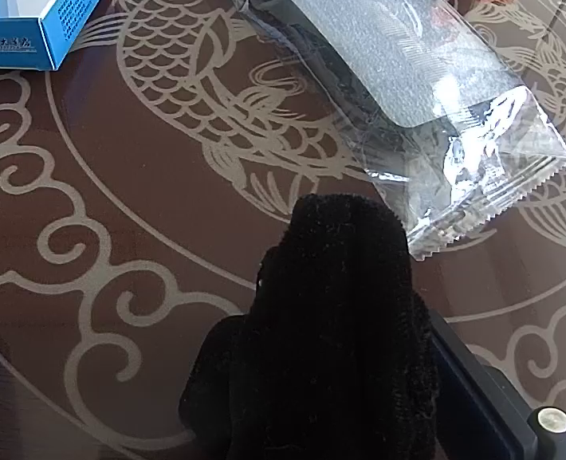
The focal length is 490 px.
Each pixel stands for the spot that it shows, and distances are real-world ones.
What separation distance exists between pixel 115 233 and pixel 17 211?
0.100 ft

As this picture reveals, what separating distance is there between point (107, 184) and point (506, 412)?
4.62 inches

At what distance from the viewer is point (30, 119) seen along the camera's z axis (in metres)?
0.142

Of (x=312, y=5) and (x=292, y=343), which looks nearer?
(x=292, y=343)

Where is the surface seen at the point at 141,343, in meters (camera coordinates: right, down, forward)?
(-0.034, 0.028, 0.115)

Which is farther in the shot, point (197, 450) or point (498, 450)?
point (197, 450)

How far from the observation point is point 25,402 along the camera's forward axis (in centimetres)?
10.1

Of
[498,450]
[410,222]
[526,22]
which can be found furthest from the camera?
[526,22]

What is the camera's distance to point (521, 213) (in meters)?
0.154

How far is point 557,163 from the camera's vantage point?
156 mm

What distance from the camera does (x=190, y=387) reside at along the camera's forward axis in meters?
0.106

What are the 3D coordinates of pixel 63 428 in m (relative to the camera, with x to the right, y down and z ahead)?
(-0.049, 0.048, 0.101)

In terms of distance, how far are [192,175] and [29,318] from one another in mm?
62

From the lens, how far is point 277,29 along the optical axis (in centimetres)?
17.8

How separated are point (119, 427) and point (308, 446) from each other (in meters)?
0.053

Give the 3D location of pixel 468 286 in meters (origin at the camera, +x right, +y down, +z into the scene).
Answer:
(0.055, 0.017, 0.137)

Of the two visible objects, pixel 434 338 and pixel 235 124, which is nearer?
pixel 434 338

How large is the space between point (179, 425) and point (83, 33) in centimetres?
14.4

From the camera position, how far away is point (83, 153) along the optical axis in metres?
0.139

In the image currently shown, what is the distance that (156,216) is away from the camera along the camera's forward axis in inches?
5.21

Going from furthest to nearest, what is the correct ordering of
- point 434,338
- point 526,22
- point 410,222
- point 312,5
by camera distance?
1. point 526,22
2. point 312,5
3. point 410,222
4. point 434,338

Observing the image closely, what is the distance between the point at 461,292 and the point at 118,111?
0.394ft

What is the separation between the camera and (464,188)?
141 millimetres
